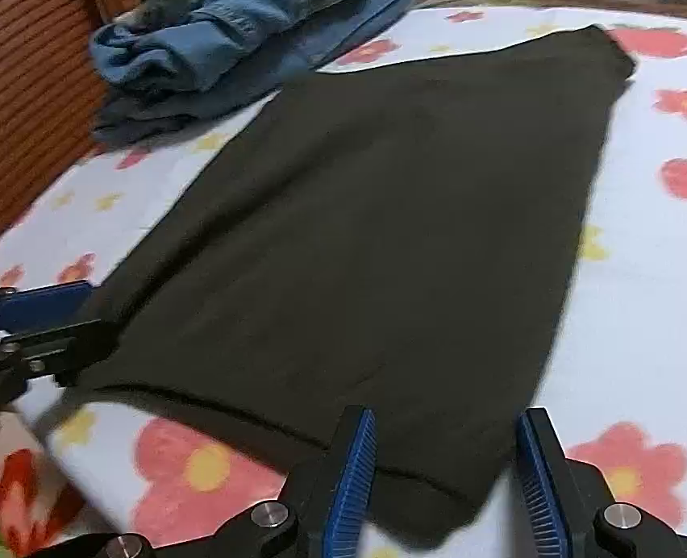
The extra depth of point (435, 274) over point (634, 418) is 5cm.
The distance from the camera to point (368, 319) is 16cm.
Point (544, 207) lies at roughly 17cm from the camera.
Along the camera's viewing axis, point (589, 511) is 7cm out.
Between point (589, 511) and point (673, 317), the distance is 9cm.
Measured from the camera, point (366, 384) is 15cm away.
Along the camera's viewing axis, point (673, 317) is 13cm out.
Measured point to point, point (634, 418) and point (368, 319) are 9cm apart.
